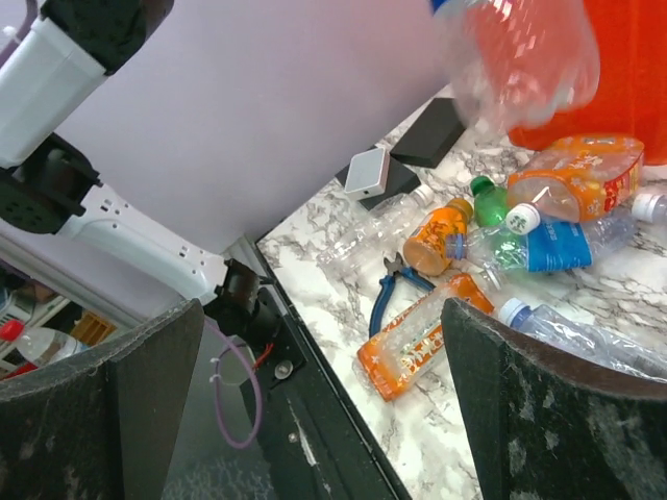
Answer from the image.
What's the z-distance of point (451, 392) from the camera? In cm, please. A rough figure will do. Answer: 46 cm.
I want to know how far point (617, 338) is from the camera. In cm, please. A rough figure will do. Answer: 40 cm.
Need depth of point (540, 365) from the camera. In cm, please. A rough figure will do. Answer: 8 cm.
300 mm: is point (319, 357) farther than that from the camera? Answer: Yes.
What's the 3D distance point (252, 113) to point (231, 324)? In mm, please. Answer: 411 mm.
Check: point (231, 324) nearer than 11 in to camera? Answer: No.
